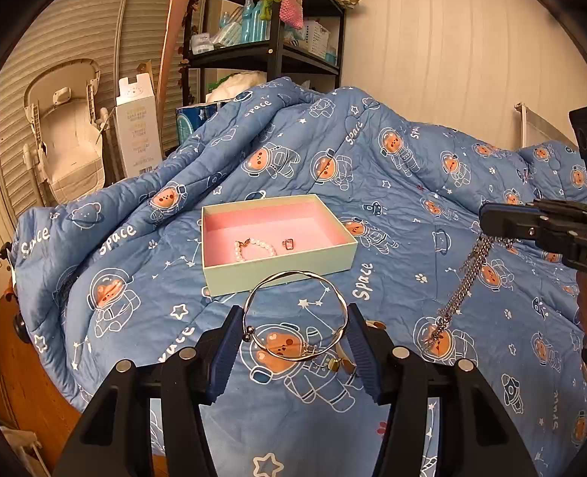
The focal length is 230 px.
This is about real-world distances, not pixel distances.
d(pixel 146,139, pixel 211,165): 294 mm
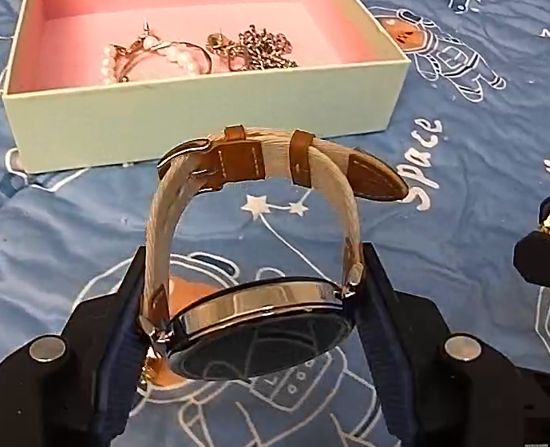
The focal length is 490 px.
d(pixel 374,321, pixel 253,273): 109 mm
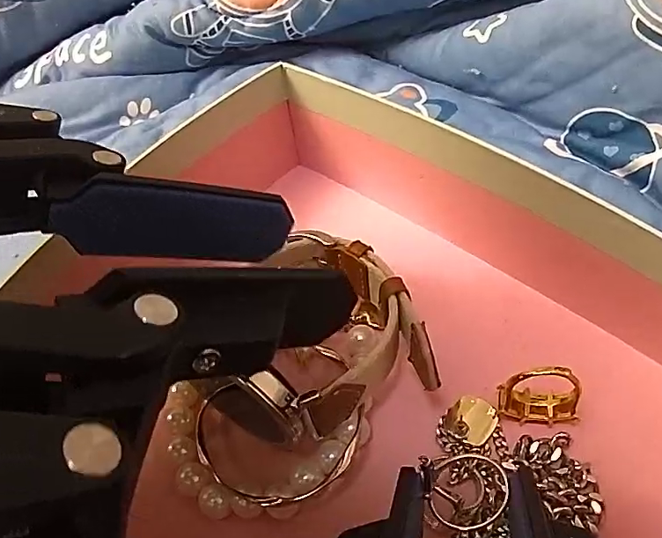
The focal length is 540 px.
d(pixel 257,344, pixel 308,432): 51 mm
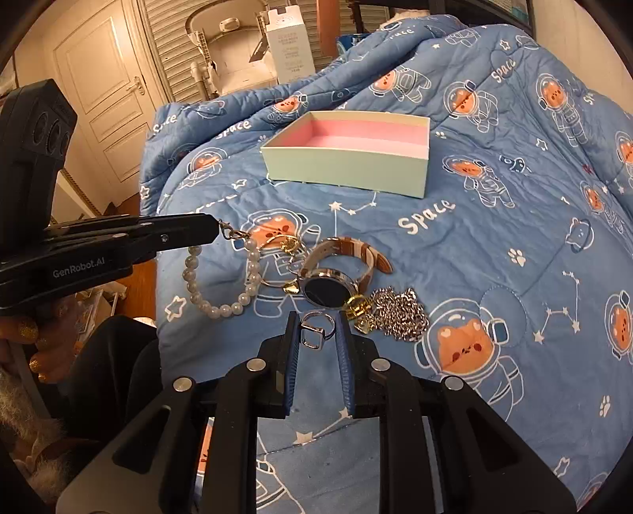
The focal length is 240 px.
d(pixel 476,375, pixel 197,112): 551 mm
